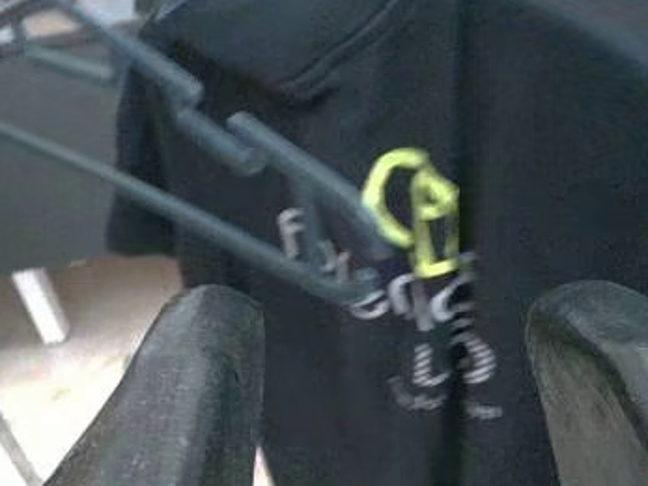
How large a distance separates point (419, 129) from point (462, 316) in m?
0.11

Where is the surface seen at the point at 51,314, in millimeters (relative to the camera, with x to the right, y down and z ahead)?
(-438, 117, 1240)

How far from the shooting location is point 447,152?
0.34 metres

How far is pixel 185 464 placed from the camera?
6.2 centimetres

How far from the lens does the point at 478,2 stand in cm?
30.4

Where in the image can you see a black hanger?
[146, 60]

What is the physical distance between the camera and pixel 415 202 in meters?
0.37

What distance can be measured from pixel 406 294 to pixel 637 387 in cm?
33.8

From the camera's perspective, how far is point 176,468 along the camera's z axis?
0.06 m

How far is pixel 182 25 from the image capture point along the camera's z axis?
371 millimetres

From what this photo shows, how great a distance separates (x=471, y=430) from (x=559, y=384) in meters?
0.36

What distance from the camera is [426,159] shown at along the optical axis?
350mm

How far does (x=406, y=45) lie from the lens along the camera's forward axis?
0.33 metres

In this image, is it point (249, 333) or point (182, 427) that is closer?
point (182, 427)

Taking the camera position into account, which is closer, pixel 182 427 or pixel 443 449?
pixel 182 427

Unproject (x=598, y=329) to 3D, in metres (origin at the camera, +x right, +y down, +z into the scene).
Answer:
(0.029, 0.009, 0.080)

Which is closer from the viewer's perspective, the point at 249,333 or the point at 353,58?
the point at 249,333

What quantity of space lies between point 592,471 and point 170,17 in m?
0.34
